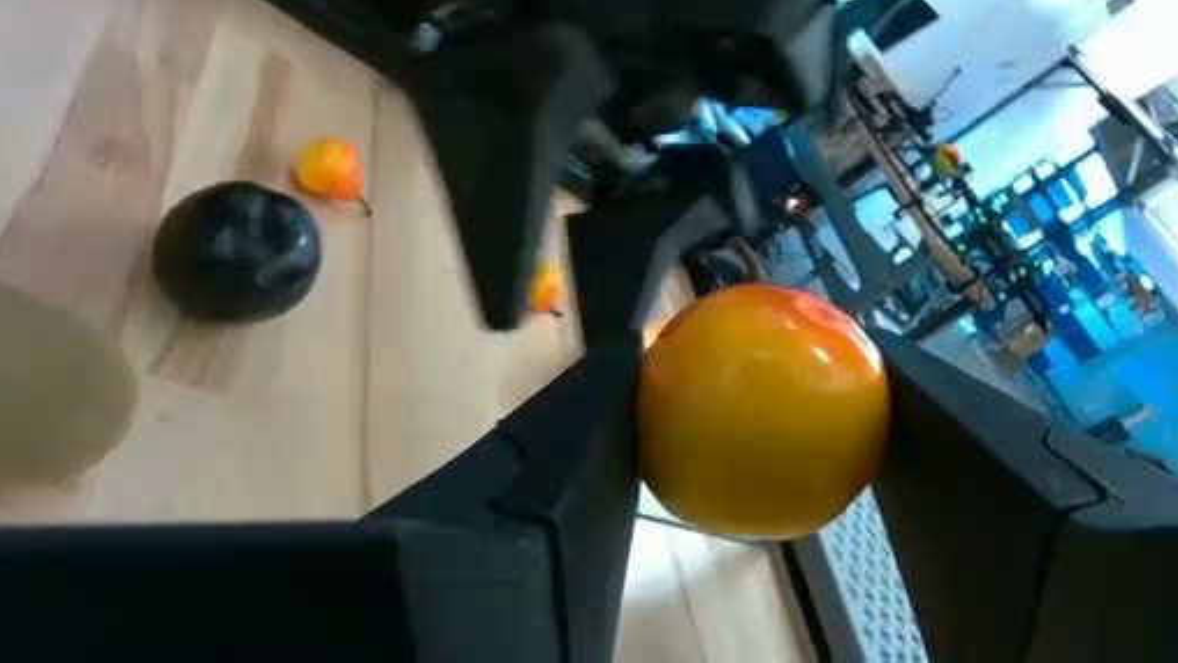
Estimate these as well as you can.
What depth does the camera see the orange ball at in cm?
8.5

Width across the orange ball, please. I need it in cm.
3.0

